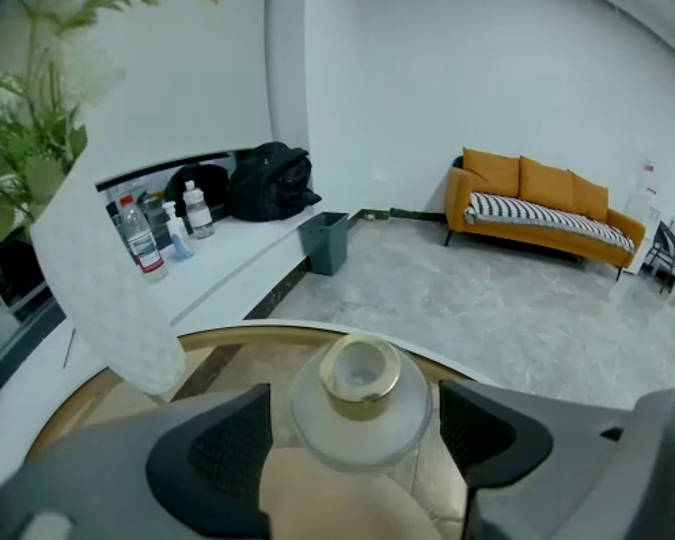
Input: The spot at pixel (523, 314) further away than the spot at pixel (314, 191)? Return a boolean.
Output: False
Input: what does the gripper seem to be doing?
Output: it seems to be picking up or placing a clear object with a gold rim, though it's hard to tell which.
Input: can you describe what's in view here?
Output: the gripper is over a round glass table, with a clear, gold-rimmed object between its jaws and a white textured vase of greenery on the left. behind that are a white ledge with bottles and a black bag, and a dark bin on the floor. an orange couch with a striped cover sits against the far wall.
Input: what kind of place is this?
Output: an indoor room with white walls
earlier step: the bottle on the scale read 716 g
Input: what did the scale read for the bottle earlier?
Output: the scale read 716 g.
